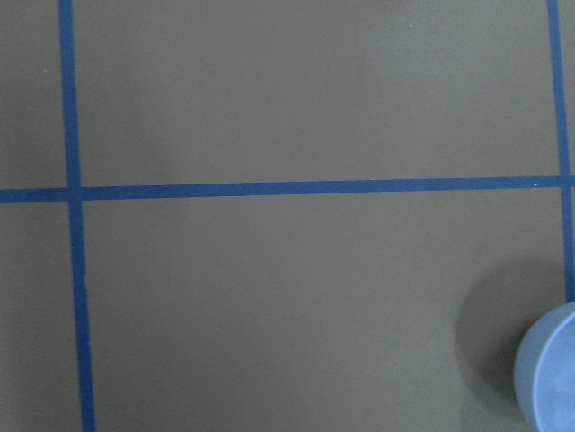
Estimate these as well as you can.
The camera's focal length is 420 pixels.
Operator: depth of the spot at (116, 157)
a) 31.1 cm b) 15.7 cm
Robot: a
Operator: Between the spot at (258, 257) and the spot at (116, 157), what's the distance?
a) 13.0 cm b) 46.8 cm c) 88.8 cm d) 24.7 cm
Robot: a
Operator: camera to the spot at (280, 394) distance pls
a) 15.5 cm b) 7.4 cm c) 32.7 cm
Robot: c
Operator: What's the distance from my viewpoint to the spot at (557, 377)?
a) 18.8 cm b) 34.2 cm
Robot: b
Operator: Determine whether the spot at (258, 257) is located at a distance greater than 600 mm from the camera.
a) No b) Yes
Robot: a
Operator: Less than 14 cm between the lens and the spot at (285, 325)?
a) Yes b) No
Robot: b
